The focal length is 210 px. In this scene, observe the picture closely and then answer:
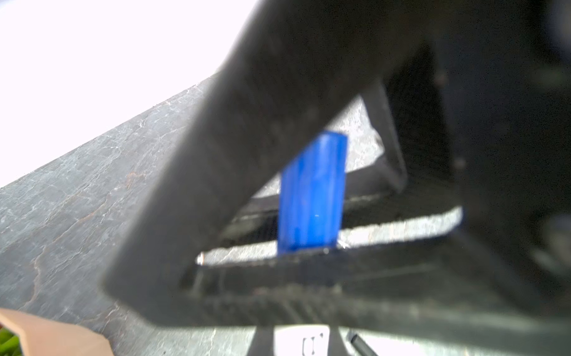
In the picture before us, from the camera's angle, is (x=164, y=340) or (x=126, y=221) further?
(x=126, y=221)

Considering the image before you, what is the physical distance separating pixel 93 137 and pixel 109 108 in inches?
2.27

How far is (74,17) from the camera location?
0.31 m

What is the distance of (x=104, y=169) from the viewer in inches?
13.47

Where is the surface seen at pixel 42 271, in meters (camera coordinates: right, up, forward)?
(-0.298, -0.107, 0.269)

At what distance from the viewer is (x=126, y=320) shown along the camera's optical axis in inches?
9.91

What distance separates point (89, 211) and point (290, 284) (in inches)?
15.24

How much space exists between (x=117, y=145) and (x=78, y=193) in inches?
3.51

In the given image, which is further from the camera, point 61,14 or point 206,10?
point 206,10

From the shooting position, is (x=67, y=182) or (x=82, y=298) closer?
(x=82, y=298)

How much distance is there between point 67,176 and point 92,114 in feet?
0.37

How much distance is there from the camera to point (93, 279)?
269mm

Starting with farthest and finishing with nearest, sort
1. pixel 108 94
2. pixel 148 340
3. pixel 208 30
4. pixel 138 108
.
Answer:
pixel 208 30
pixel 138 108
pixel 108 94
pixel 148 340

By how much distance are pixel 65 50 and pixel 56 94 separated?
63mm

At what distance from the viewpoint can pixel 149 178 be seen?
1.121 feet

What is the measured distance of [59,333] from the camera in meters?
0.17

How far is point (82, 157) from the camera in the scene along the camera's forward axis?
350 mm

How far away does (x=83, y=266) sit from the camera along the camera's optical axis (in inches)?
10.83

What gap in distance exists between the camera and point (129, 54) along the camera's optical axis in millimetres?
377

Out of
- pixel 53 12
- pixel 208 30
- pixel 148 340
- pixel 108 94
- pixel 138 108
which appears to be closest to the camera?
pixel 148 340

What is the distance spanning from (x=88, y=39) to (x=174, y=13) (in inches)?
5.62

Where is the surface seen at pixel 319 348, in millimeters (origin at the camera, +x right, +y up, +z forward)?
(10, -47, 62)

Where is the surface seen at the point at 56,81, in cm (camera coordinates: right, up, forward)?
(-34.0, 13.4, 32.7)
